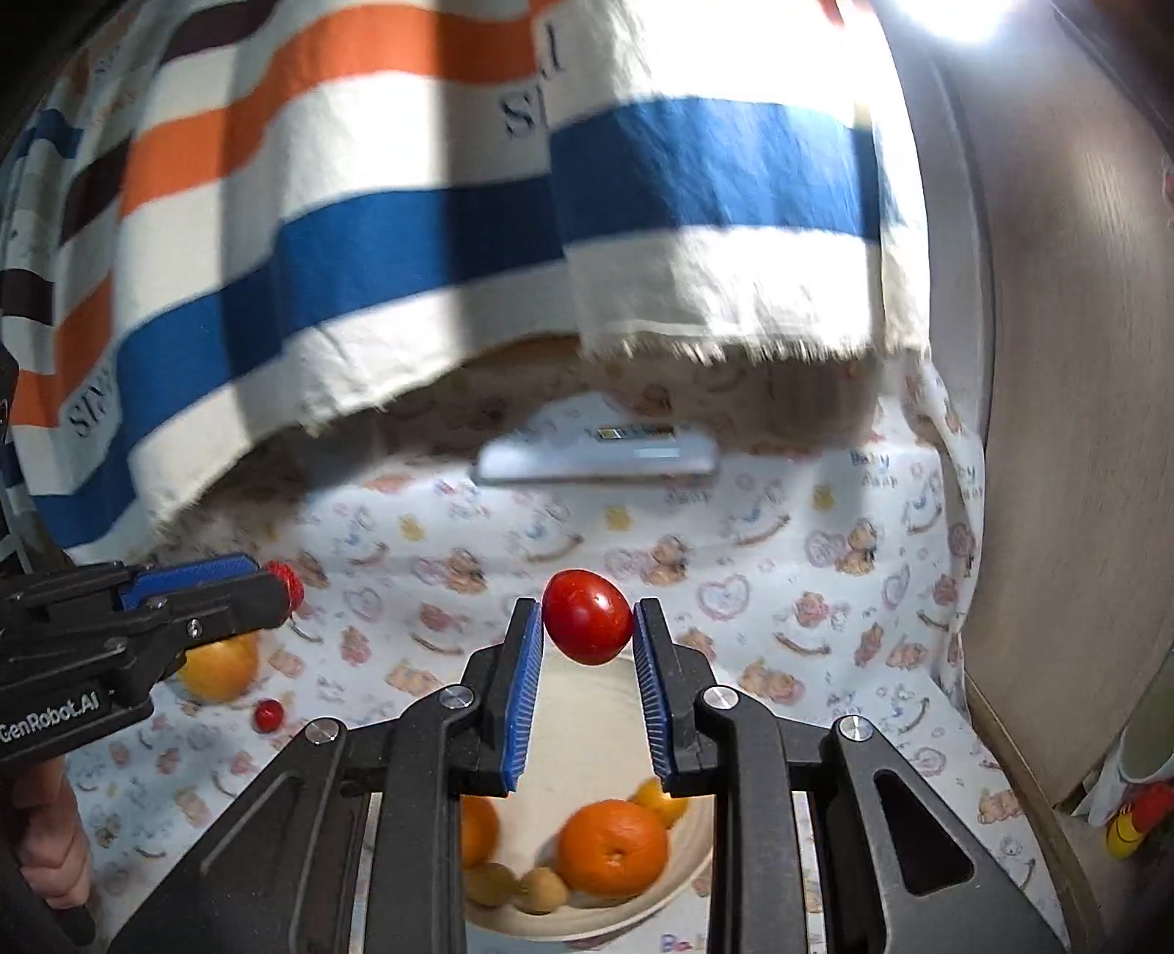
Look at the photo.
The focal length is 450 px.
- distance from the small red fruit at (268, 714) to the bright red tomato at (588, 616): 29 cm.
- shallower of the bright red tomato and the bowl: The bright red tomato.
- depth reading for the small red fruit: 24 cm.
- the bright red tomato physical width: 3 cm.
